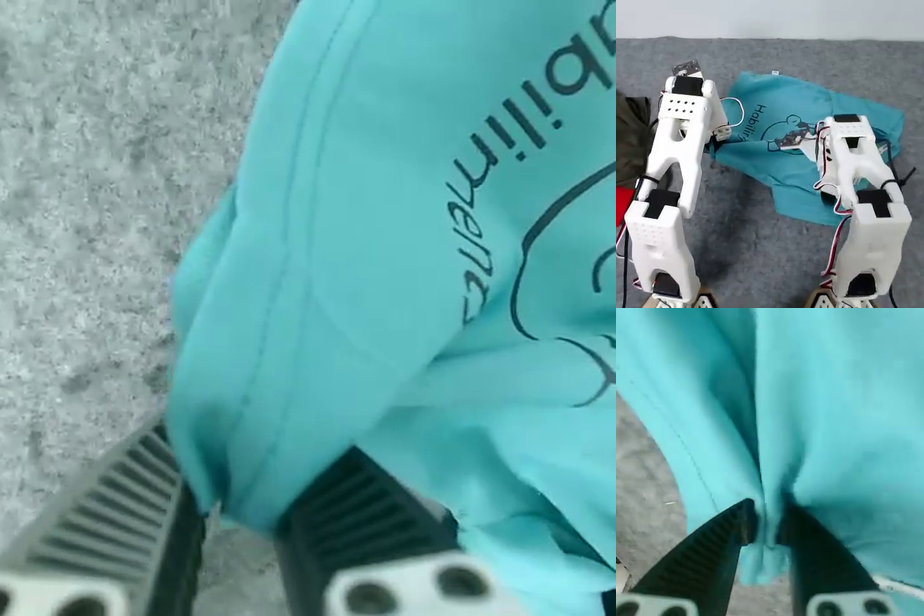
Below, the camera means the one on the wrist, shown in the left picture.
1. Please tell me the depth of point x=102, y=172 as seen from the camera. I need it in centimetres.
The depth is 16.0 cm.
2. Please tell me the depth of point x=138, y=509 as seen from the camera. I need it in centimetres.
The depth is 8.9 cm.
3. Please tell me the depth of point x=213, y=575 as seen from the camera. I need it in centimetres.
The depth is 22.3 cm.
